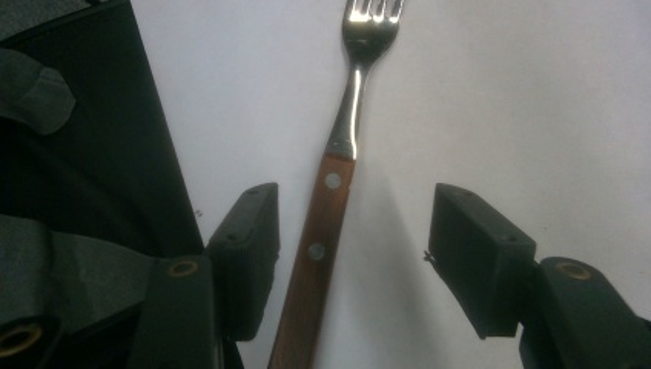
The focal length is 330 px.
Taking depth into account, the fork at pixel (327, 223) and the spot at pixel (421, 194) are 4.7 centimeters apart.
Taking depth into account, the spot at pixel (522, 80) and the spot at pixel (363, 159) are 7.4 centimeters apart.
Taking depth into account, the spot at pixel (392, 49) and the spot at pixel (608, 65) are 8.9 centimeters apart.
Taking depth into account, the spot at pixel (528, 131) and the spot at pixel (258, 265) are 12.1 centimeters apart.
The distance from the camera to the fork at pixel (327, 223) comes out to 10.7 centimeters.
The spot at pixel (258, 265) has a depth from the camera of 7.6 centimeters.
